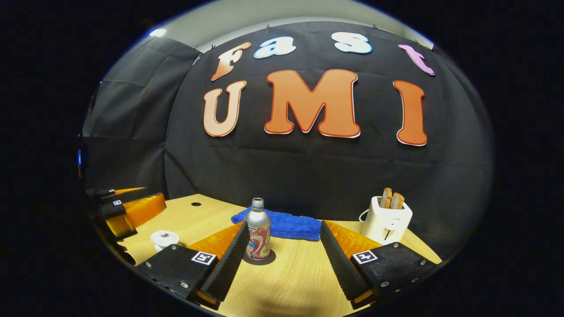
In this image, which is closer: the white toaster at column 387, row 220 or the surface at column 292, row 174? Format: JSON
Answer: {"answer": "white toaster at column 387, row 220"}
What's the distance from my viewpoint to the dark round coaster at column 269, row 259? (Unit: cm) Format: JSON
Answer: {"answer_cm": 27.8}
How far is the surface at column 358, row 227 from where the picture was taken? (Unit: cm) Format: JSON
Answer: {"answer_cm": 43.7}
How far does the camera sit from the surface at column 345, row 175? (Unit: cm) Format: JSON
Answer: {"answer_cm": 45.8}
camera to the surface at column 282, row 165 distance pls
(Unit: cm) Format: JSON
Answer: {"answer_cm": 53.1}
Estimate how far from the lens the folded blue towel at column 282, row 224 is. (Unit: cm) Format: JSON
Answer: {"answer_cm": 45.0}
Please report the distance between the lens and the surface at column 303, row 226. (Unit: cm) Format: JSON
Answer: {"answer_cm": 44.1}
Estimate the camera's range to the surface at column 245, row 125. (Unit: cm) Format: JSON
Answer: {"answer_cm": 56.0}
